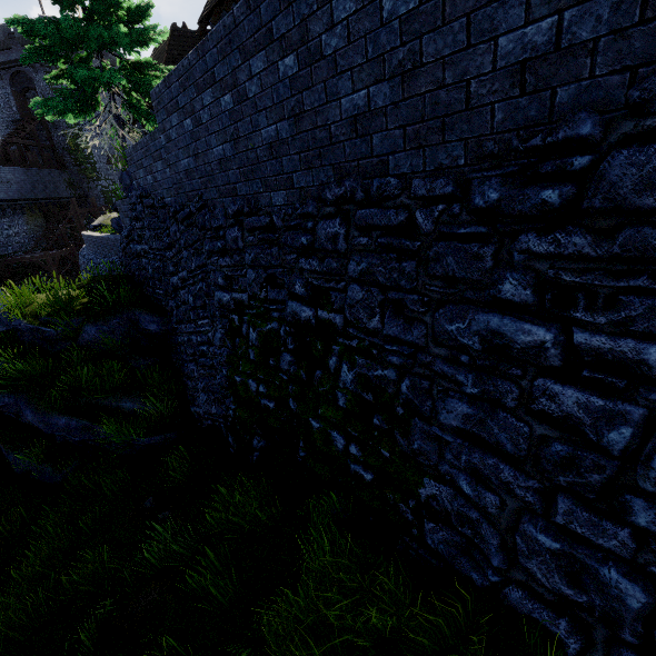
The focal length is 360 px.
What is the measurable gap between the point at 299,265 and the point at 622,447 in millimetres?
3544

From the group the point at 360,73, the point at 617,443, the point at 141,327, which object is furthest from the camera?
the point at 141,327

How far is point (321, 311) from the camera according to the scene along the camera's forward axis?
14.1ft

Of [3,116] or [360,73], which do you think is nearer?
[360,73]

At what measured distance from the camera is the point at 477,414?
290cm

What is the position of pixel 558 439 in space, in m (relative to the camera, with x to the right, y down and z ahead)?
(1.57, 0.76, 2.47)

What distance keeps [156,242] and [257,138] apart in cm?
554

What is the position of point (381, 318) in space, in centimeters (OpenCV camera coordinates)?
(54, -10, 362)

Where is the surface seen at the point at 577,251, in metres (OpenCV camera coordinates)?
(1.53, -0.47, 2.20)

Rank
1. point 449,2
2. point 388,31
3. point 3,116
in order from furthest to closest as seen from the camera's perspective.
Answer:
point 3,116, point 388,31, point 449,2

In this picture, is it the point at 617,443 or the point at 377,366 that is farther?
the point at 377,366

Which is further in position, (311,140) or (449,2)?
(311,140)

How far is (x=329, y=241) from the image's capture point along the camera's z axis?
3.98m

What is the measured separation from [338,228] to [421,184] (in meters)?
1.07

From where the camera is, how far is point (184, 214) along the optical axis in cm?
716

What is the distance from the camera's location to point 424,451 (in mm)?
3366

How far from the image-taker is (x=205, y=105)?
5.31 meters

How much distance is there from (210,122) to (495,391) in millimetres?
5423

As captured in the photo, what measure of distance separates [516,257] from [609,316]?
0.66 meters

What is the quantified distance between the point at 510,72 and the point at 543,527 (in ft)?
10.2

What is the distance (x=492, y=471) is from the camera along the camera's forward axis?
2.87 meters

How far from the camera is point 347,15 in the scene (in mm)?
3030

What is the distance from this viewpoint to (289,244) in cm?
461
